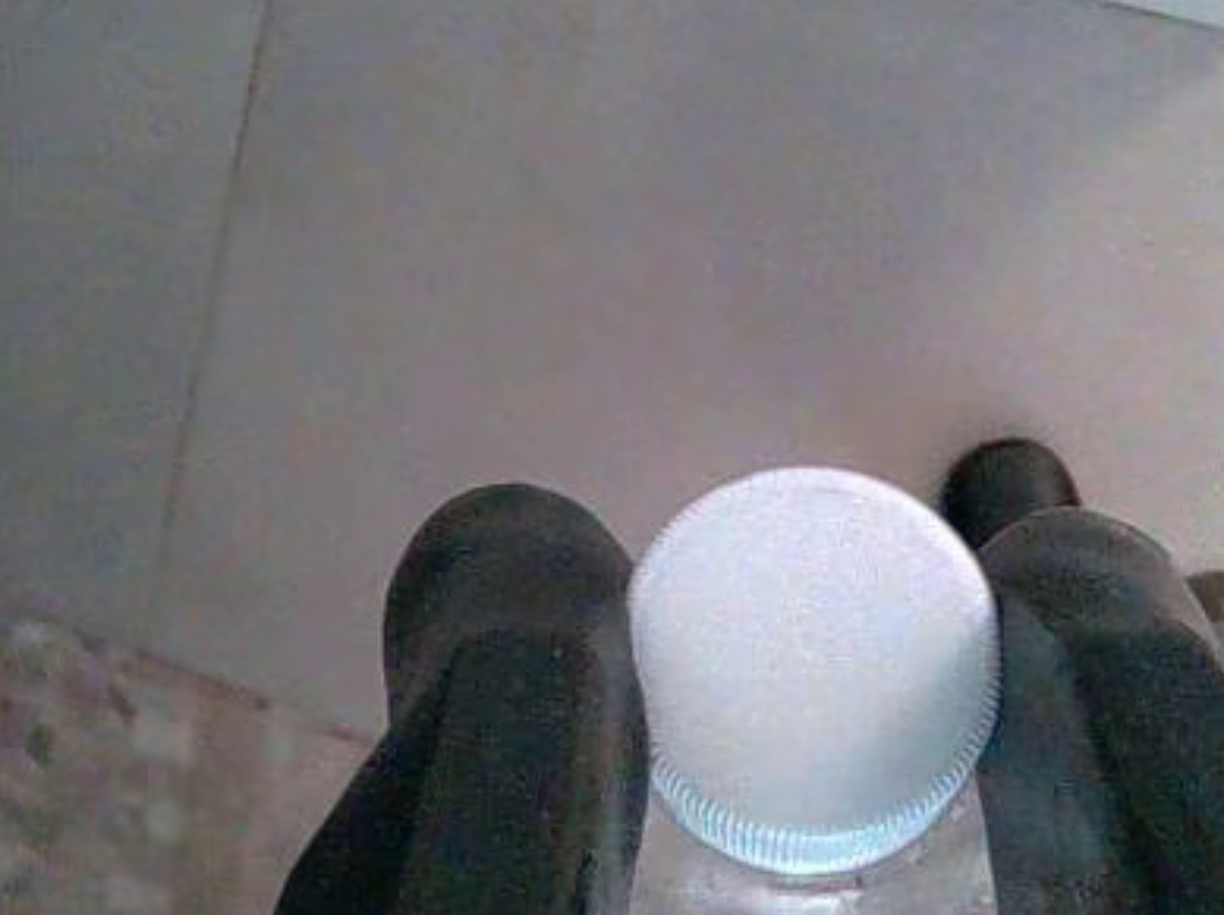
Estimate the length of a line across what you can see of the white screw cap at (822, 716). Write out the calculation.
Physical span ≈ 2.9 cm
Edges: (796, 472), (840, 872)
Span in the image = sqrt((840 - 796)^2 + (872 - 472)^2) = 402 px
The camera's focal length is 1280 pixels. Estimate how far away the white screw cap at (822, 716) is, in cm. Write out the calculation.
Depth = focal length * physical span / span in the image = 1280 * 2.9 / 402 = 9.2 cm
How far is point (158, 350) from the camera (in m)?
0.670
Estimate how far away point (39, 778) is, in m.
0.709
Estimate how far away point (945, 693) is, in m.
0.090
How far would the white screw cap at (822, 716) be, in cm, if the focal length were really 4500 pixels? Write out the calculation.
Depth = focal length * physical span / span in the image = 4500 * 2.9 / 402 = 32.5 cm
